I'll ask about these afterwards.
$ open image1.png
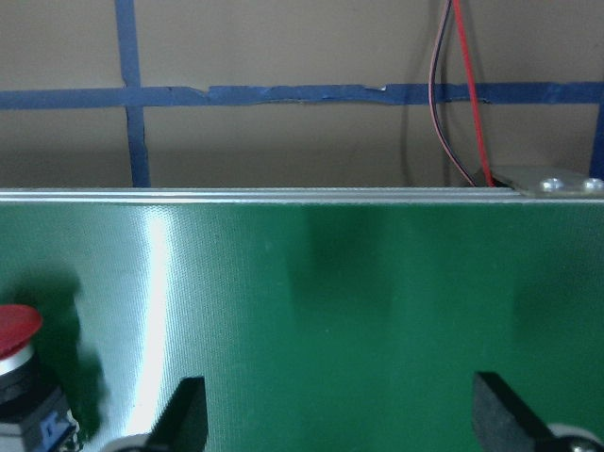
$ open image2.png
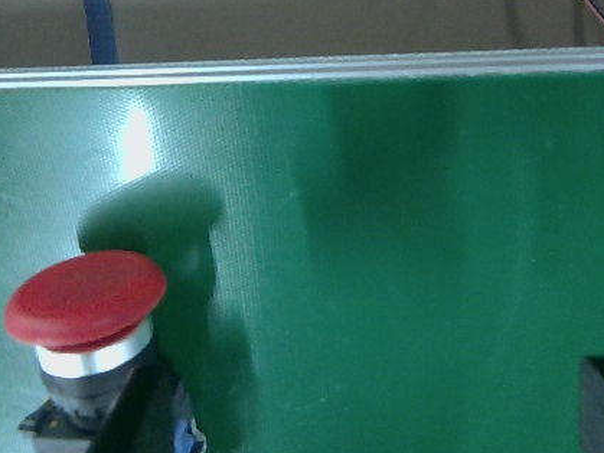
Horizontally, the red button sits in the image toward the left.
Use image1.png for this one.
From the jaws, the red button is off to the left as seen in the photo.
